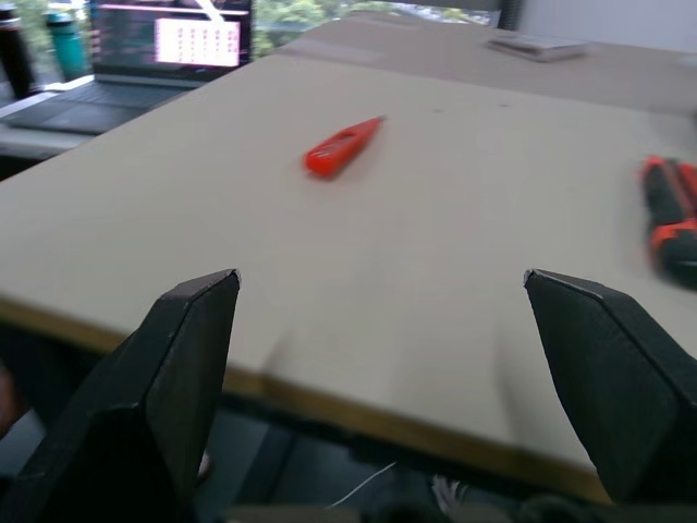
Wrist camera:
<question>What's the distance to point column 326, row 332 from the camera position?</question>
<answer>14.6 centimetres</answer>
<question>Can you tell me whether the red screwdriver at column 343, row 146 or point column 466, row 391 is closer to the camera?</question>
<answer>Point column 466, row 391</answer>
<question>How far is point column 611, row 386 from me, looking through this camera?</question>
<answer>7.1 centimetres</answer>
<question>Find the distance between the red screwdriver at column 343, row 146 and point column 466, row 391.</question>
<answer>16.5 centimetres</answer>
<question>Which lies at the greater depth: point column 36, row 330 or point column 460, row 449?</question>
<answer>Point column 36, row 330</answer>
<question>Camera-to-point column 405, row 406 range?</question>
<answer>12.6 centimetres</answer>
